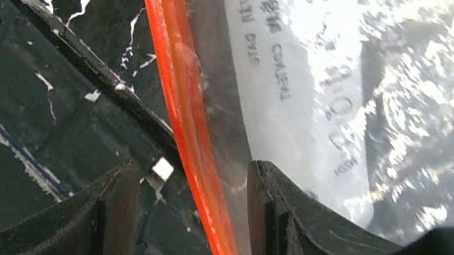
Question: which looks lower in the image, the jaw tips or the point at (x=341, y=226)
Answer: the point at (x=341, y=226)

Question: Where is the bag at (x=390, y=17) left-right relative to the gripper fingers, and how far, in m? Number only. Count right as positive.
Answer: 0.086

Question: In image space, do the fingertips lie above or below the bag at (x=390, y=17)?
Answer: below

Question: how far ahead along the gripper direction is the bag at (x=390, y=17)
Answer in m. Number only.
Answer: 0.069

